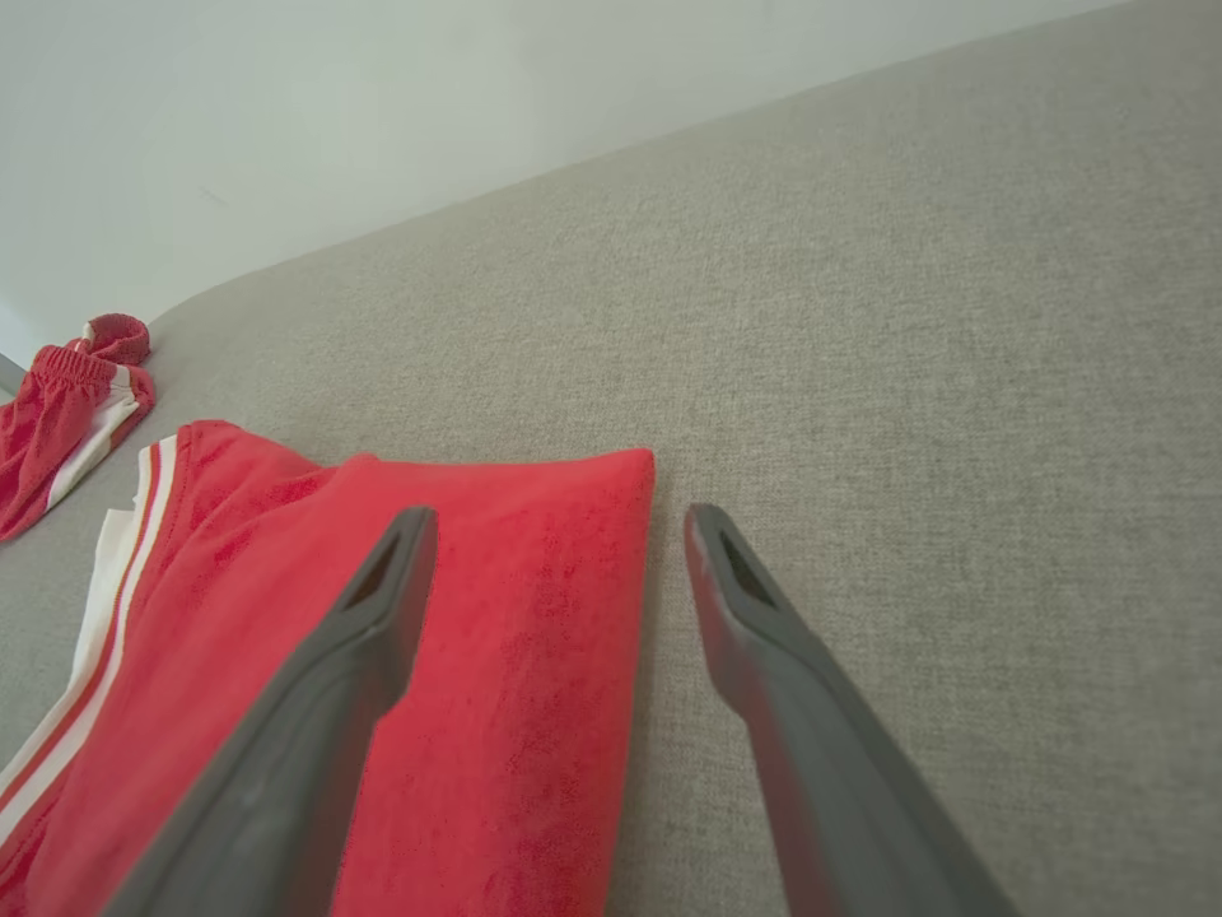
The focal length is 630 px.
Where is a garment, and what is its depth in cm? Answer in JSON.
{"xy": [23, 456], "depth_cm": 33.8}
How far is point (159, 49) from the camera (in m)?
0.506
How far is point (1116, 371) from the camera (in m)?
0.137
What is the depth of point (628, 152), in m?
0.326
